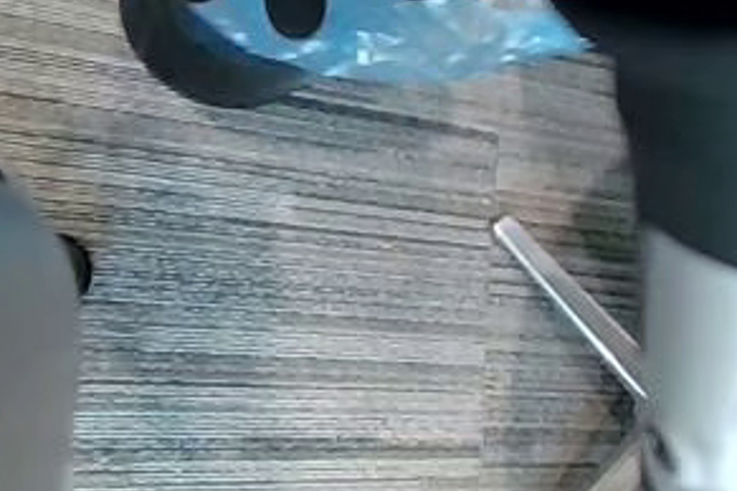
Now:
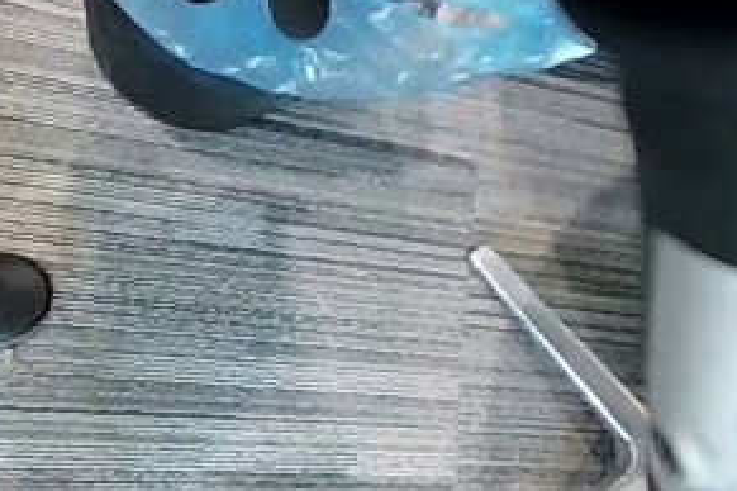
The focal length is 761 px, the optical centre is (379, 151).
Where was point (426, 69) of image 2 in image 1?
[478, 51]
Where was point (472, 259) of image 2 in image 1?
[494, 229]
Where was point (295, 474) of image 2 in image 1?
[329, 439]
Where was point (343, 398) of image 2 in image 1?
[373, 366]
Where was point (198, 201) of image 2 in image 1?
[231, 178]
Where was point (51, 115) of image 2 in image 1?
[87, 95]
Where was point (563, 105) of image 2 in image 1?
[582, 77]
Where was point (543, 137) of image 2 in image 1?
[561, 110]
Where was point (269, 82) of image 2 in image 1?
[323, 64]
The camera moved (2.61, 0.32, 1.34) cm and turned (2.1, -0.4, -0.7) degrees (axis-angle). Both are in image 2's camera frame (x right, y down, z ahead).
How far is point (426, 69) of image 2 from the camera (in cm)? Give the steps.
Match in image 1: (478, 51)
Lens distortion: small
Corrected for the turn = (478, 51) rotated by (-2.1, 0.4, 0.7) degrees = (484, 80)
Disparity in x = 484 - 426 = 58 px
Pixels from centre = 484 - 379 = 105 px
Depth = (focal length · move right - pixels from centre · move ahead) / disparity = (761 · 2.61 - 105 · 1.34) / 58 = (1986.21 - 140.7) / 58 = 1845.51 / 58 = 31.8 cm
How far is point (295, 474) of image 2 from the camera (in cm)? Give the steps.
Match in image 1: (329, 439)
Lens distortion: small
Corrected for the turn = (329, 439) rotated by (-2.1, 0.4, 0.7) degrees = (330, 471)
Disparity in x = 330 - 295 = 35 px
Pixels from centre = 330 - 379 = -49 px
Depth = (focal length · move right - pixels from centre · move ahead) / disparity = (761 · 2.61 - (-49) · 1.34) / 35 = (1986.21 - (-65.66)) / 35 = 2051.87 / 35 = 58.6 cm
